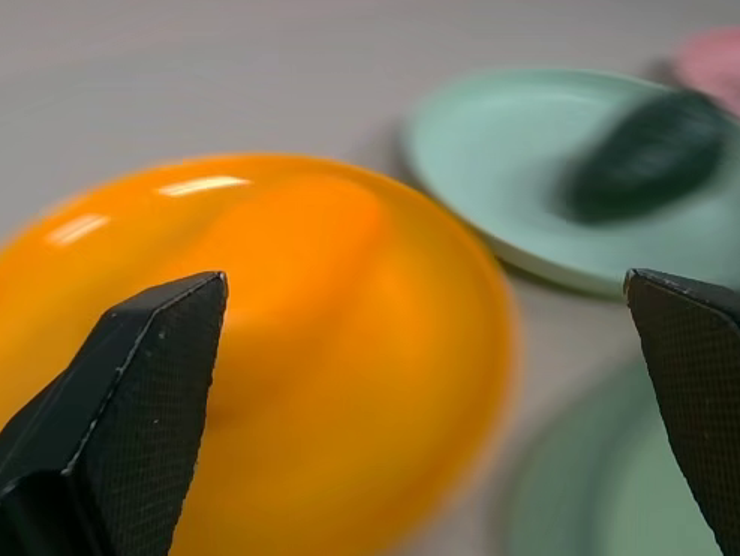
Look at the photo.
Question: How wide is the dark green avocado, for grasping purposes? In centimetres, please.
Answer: 4.4

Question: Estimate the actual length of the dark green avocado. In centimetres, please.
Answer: 8.4

